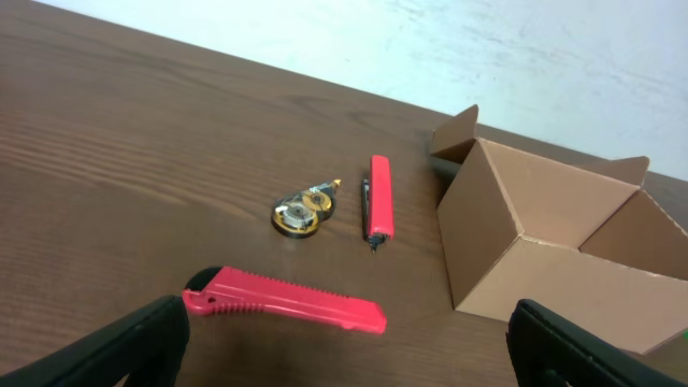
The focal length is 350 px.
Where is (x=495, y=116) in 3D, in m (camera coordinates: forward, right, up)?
(0.631, 0.268, 0.141)

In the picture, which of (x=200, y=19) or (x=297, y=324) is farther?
(x=200, y=19)

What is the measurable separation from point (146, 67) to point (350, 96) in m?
0.296

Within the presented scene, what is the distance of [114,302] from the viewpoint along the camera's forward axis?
0.230 m

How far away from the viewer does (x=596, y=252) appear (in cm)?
39.1

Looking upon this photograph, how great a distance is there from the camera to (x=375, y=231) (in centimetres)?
31.2

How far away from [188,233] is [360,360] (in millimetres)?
169

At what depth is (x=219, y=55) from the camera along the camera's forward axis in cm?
55.5

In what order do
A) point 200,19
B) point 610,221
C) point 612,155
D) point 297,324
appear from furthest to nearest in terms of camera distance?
point 612,155 → point 200,19 → point 610,221 → point 297,324

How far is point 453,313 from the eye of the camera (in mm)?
301

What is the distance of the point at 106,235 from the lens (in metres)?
0.265

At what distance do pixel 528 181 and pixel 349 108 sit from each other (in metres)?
0.282

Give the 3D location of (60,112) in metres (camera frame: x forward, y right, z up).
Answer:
(0.353, -0.293, 0.084)

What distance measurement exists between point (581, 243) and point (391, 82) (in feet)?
1.209

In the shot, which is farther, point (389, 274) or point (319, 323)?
point (389, 274)

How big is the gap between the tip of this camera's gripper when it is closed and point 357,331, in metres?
0.182

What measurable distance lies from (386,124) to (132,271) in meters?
0.392

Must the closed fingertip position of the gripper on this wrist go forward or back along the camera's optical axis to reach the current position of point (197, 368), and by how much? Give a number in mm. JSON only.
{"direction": "forward", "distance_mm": 119}

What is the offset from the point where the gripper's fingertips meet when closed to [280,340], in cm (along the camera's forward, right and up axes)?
(14.7, -4.6, -6.8)

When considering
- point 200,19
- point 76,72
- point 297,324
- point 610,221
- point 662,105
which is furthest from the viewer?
point 662,105

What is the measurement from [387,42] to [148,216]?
435mm

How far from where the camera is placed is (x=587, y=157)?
662mm

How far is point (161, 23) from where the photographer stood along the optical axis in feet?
1.770

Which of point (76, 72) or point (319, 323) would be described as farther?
point (76, 72)

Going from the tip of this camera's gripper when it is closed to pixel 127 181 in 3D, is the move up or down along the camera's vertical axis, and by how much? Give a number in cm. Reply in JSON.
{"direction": "up", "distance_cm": 4.6}

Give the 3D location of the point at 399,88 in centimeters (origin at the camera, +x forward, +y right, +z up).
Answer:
(60.1, 9.0, 18.2)

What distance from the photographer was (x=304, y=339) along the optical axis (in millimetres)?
247
